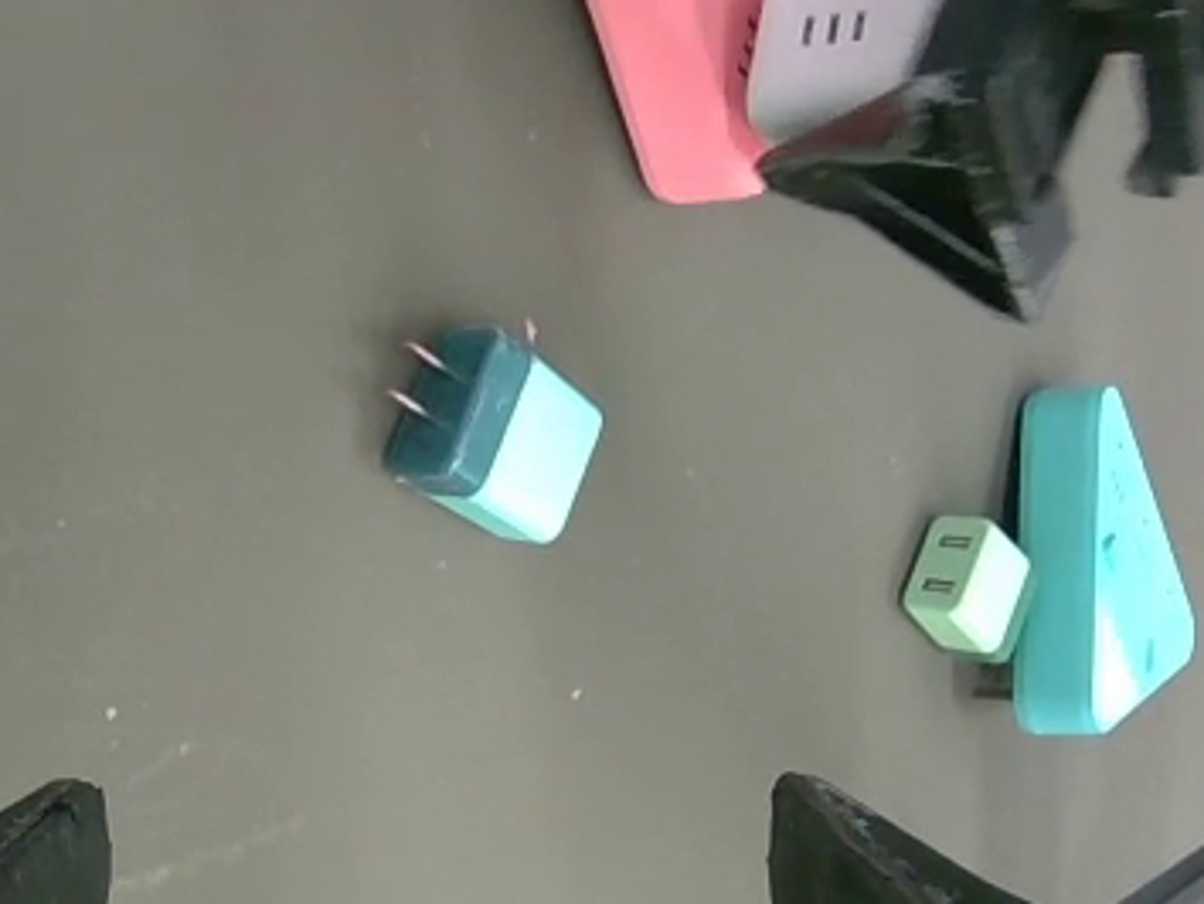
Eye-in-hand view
From where this photo was taken, how far away is the teal plug at x=494, y=436? Answer in a sentence. Along the camera's viewing axis, the teal plug at x=494, y=436 is 33.0 centimetres out.
Would you mind estimating how wide the teal plug at x=494, y=436 is? Answer in a sentence. The true width of the teal plug at x=494, y=436 is 5.0 centimetres.
Find the depth of the cube at x=964, y=596. Answer in a sentence. The camera sees the cube at x=964, y=596 at a depth of 47.5 centimetres.
